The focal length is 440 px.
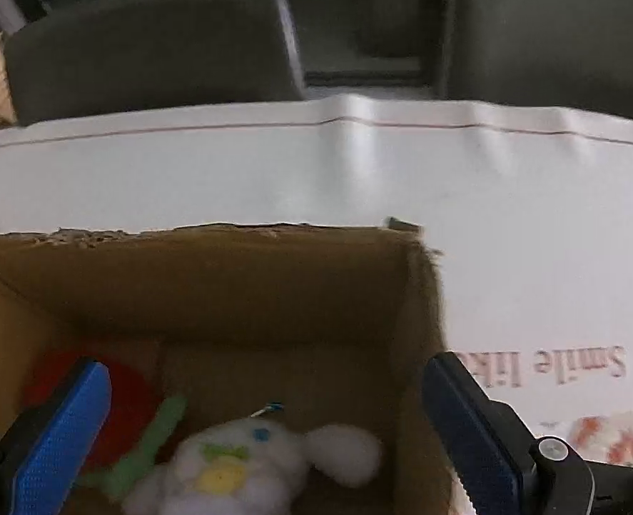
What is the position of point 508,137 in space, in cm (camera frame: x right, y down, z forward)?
(18.3, -10.9, 37.6)

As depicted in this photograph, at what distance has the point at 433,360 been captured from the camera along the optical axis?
0.111 meters

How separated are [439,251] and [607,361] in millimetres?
160

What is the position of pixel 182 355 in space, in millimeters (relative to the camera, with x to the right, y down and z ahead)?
(-92, 69, 292)

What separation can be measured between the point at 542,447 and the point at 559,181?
1.116ft

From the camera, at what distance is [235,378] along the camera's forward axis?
0.926 feet

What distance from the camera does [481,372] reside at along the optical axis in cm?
27.9

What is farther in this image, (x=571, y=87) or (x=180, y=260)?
(x=571, y=87)

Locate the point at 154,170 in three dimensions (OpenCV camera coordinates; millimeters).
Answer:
(-153, -83, 393)

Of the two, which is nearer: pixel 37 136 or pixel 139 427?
pixel 139 427

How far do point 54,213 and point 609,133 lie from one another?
57.0 centimetres

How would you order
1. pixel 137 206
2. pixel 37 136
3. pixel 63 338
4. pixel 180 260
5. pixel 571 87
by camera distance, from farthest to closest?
1. pixel 37 136
2. pixel 571 87
3. pixel 137 206
4. pixel 63 338
5. pixel 180 260

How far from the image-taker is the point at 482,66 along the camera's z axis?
0.406 meters

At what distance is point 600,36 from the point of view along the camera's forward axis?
370 mm

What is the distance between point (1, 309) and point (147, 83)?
30.5cm

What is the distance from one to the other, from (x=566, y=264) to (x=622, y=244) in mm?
67

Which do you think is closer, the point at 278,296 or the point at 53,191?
the point at 278,296

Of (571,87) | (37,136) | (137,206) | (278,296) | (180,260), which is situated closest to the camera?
(180,260)

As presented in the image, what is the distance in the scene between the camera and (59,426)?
7.8 centimetres

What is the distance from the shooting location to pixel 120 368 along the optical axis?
0.246 metres

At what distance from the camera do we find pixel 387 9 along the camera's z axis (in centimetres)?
134.3

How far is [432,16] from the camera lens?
133.2 centimetres

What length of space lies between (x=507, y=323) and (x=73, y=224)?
382 millimetres
